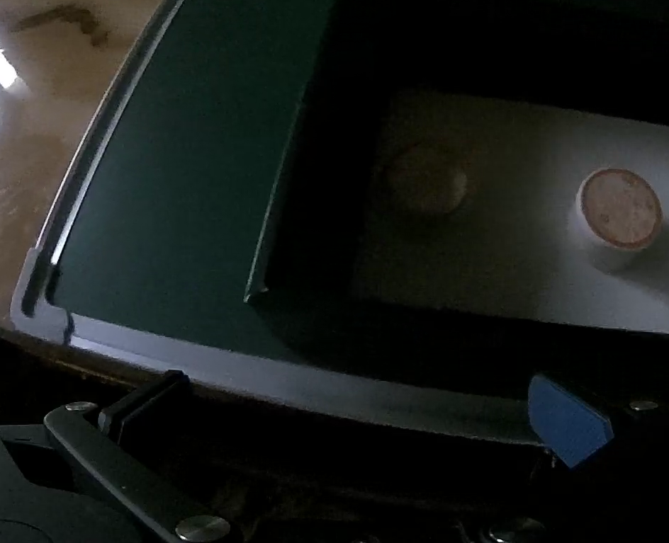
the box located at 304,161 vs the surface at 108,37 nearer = box located at 304,161
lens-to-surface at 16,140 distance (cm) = 31.1
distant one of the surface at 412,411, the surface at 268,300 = surface at 412,411
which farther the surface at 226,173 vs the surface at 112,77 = surface at 112,77
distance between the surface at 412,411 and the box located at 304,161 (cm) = 10.6
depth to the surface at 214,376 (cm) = 22.0
